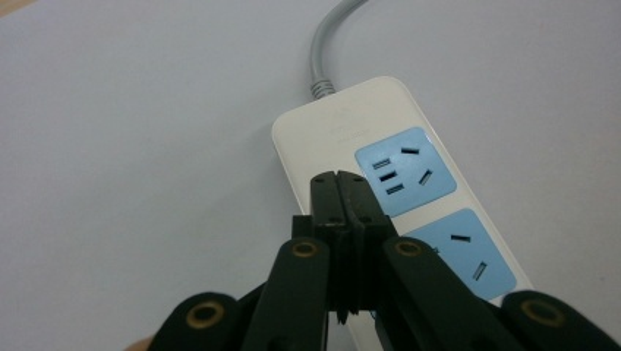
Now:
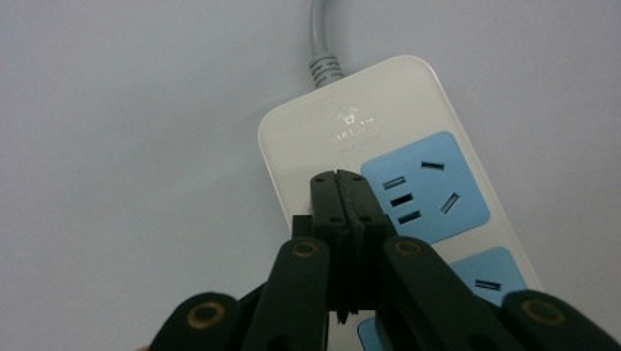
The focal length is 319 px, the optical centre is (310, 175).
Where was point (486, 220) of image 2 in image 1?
[454, 189]
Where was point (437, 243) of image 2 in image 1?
[418, 208]
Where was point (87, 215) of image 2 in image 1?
[105, 214]
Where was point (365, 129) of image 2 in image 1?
[356, 126]
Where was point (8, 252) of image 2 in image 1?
[21, 251]
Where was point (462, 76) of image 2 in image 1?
[427, 100]
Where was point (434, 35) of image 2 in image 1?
[403, 72]
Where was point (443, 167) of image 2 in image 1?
[417, 152]
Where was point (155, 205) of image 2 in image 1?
[171, 203]
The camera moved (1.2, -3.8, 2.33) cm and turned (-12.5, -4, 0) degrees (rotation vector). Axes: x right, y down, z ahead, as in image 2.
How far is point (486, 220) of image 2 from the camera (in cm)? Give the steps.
Match in image 1: (454, 189)
Lens distortion: small
Without the rotation = (454, 189) rotated by (12.5, 4, 0) degrees = (484, 118)
Parallax in y = 118 − 220 = -102 px
Pixels from centre = 118 − 175 = -57 px
Depth = (focal length × move down − pixels from centre × move ahead) / parallax = (319 × (-3.8) − (-57) × 2.33) / (-102) = (-1212.2 − (-132.81)) / (-102) = -1079.39 / (-102) = 10.6 cm
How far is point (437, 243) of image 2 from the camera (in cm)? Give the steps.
Match in image 1: (418, 208)
Lens distortion: small
Without the rotation = (418, 208) rotated by (12.5, 4, 0) degrees = (444, 138)
Parallax in y = 138 − 243 = -105 px
Pixels from centre = 138 − 175 = -37 px
Depth = (focal length × move down − pixels from centre × move ahead) / parallax = (319 × (-3.8) − (-37) × 2.33) / (-105) = (-1212.2 − (-86.21)) / (-105) = -1125.99 / (-105) = 10.7 cm
